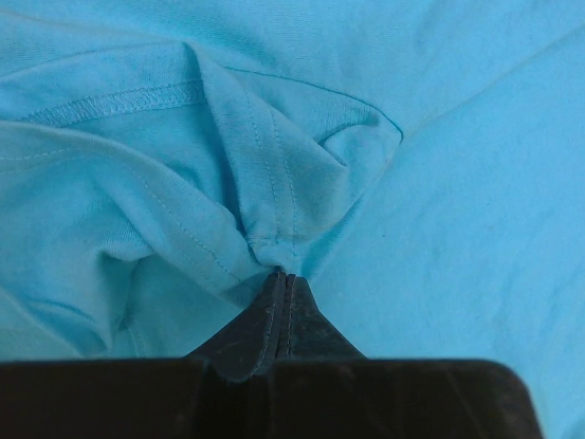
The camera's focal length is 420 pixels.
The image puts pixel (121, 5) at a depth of 5.5 in.
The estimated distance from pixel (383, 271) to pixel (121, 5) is 5.6 in.
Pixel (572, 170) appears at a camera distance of 7.8 in.
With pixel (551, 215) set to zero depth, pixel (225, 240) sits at -2.0 in.
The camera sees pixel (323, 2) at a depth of 6.1 in.
